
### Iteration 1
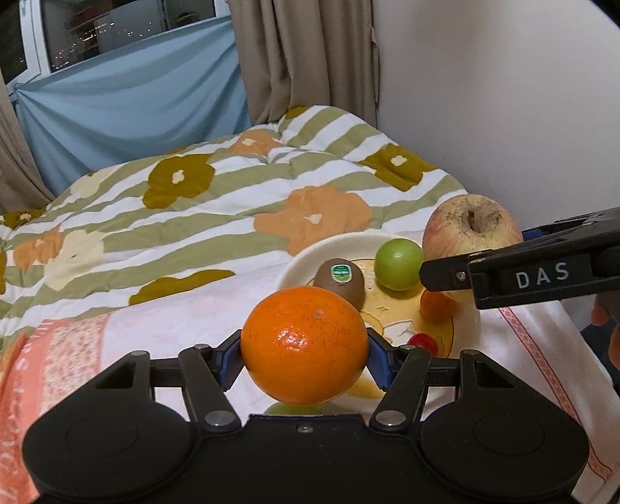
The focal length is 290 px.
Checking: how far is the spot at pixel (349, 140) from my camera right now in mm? 945
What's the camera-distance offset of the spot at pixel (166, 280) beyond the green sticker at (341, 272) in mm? 322

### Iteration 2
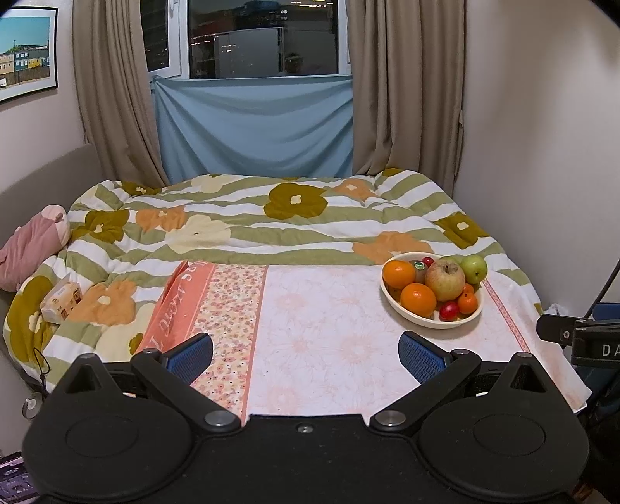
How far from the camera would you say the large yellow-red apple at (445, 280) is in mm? 431
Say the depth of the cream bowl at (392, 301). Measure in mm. 444
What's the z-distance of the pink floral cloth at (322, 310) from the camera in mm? 481
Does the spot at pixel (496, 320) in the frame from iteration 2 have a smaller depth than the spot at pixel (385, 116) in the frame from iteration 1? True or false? True
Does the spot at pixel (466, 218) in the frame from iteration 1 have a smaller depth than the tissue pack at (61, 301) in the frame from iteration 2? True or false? True
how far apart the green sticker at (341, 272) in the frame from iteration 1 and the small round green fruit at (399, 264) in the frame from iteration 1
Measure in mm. 58
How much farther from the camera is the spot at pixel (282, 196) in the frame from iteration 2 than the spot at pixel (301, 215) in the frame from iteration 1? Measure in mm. 489
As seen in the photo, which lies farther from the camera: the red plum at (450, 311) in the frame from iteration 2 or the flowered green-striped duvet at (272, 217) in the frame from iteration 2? flowered green-striped duvet
